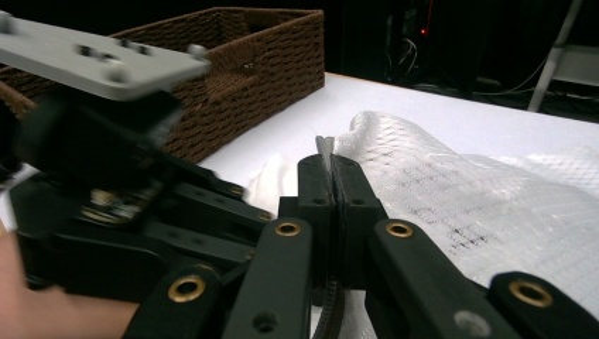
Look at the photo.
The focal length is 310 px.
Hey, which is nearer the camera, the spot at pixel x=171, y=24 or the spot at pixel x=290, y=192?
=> Measured from the camera, the closer of the spot at pixel x=171, y=24 and the spot at pixel x=290, y=192 is the spot at pixel x=290, y=192.
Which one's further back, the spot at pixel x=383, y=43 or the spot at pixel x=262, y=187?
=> When the spot at pixel x=383, y=43 and the spot at pixel x=262, y=187 are compared by camera distance, the farther is the spot at pixel x=383, y=43.
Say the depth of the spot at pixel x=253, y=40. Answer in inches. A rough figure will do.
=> From the lens, the spot at pixel x=253, y=40 is about 15 in away.
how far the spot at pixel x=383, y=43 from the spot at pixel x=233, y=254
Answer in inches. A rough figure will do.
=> Going straight from the spot at pixel x=383, y=43 to the spot at pixel x=233, y=254 covers 65 in.
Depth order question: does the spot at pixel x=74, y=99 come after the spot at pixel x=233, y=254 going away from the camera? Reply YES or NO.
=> NO
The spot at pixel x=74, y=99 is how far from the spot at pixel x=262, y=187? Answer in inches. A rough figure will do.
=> Measured point to point, the spot at pixel x=262, y=187 and the spot at pixel x=74, y=99 are 9 in apart.
